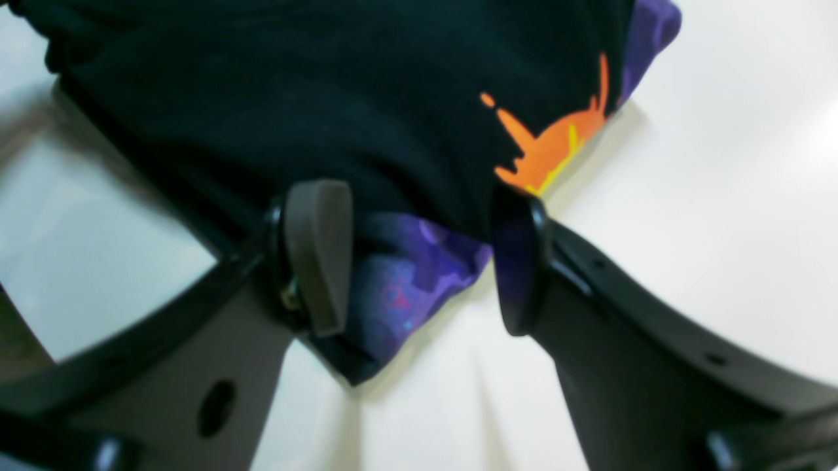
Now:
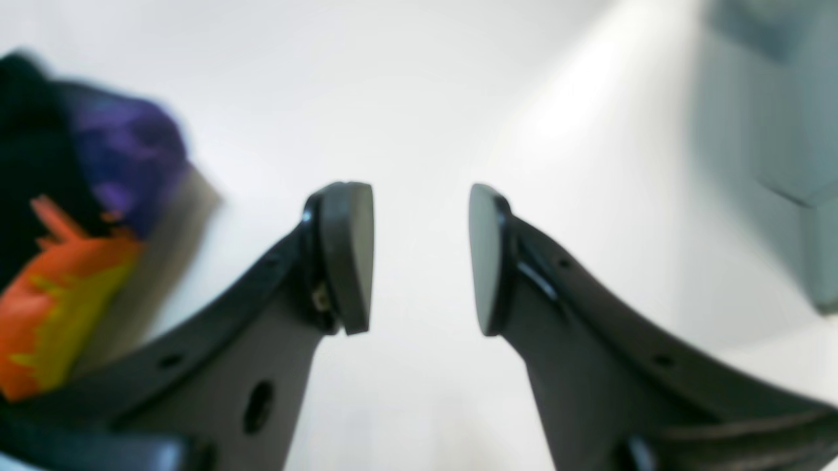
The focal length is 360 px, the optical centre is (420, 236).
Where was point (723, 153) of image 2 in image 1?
out of view
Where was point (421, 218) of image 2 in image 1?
[779, 176]
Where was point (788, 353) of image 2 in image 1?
out of view
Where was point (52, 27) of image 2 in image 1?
out of view
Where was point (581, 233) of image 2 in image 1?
out of view
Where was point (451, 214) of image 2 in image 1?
[811, 183]
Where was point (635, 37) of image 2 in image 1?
out of view
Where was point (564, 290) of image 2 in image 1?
on the gripper
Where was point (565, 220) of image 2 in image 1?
out of view
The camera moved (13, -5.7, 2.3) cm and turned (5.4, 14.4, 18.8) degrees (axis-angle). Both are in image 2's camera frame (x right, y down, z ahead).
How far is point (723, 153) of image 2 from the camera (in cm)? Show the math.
Same point in image 1: out of view, so can't triangulate
Estimated depth ≈ 31.5 cm
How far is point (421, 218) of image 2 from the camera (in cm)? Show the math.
Same point in image 1: (779, 176)
Lens distortion: small
Without the rotation = (779, 176) rotated by (-5.4, -14.4, -18.8) degrees = (604, 139)
Shift in x = 604 - 421 = 183 px
Pixels from centre = 604 - 420 = 184 px
Depth = (focal length * move right - pixels from centre * move ahead) / shift = (360 * 13 - 184 * 2.3) / 183 = (4680 - 423.2) / 183 = 4256.8 / 183 = 23.3 cm
